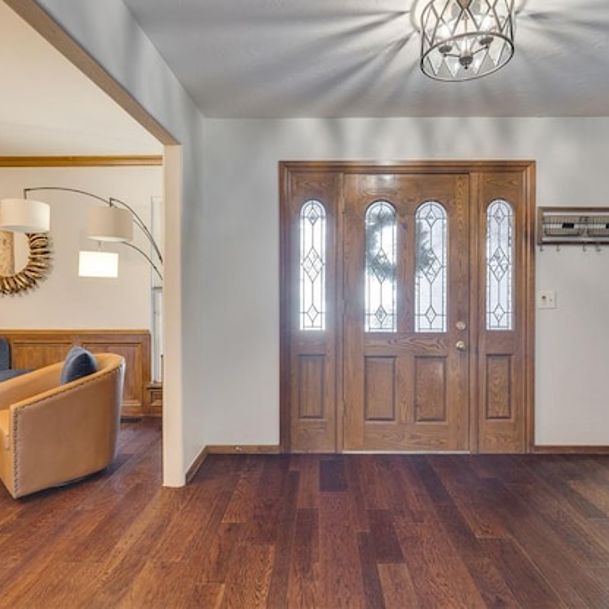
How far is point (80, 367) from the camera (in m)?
2.85
